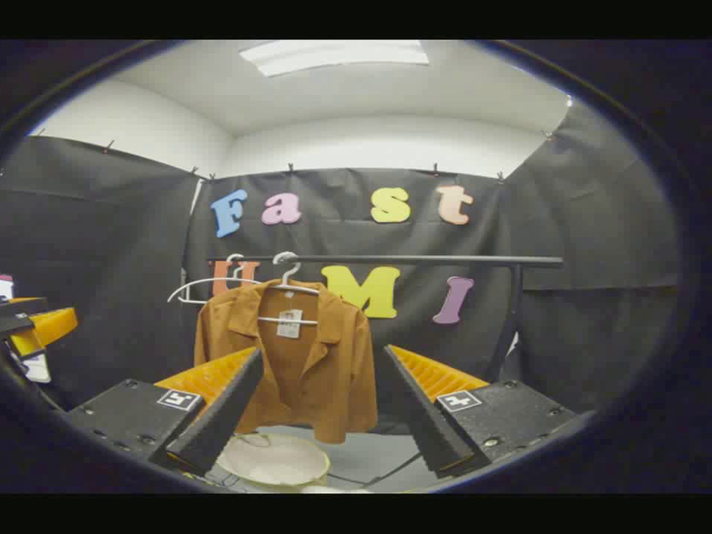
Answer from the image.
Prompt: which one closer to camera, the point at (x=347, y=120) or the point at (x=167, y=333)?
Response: point at (x=167, y=333)

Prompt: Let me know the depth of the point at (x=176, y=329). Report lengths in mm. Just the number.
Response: 844

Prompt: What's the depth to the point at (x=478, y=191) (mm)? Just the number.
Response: 981

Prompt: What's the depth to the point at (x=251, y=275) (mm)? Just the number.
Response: 1146

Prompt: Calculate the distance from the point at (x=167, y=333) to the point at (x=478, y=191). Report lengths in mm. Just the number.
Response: 1863

